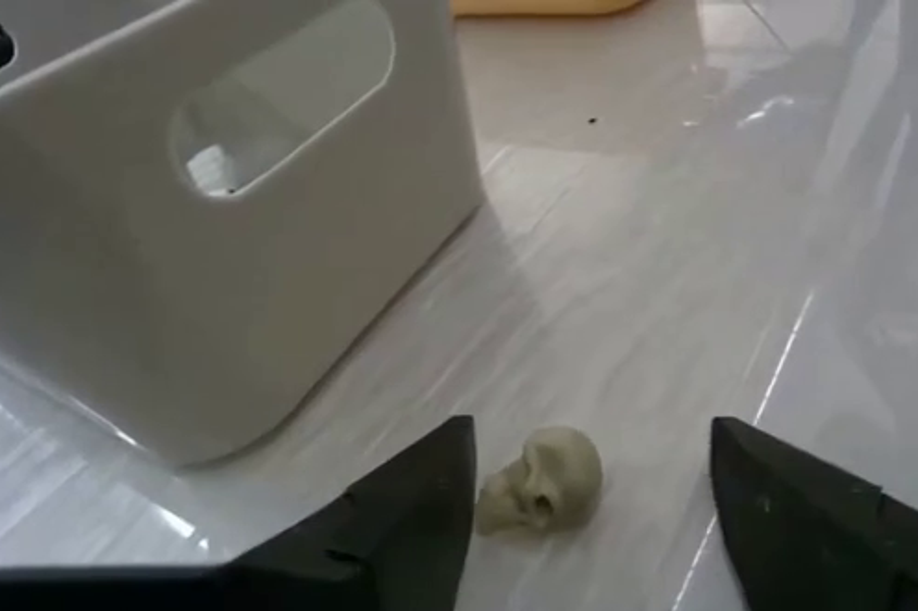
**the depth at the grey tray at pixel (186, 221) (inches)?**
4.0 inches

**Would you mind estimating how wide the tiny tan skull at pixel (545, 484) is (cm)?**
2.1 centimeters

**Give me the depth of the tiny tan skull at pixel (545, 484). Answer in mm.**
104 millimeters

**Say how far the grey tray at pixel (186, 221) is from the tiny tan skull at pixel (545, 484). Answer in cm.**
7.7 centimeters

